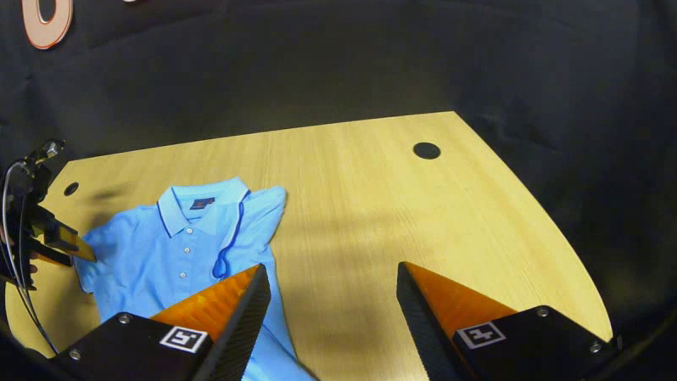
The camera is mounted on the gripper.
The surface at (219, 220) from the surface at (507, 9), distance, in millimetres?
633 mm
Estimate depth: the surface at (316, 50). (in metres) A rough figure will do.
0.39 m
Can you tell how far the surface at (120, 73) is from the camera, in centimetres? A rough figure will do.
35 cm
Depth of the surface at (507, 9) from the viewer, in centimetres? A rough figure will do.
31 cm
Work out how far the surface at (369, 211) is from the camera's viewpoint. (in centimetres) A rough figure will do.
38 cm
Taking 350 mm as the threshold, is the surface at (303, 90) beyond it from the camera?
Yes
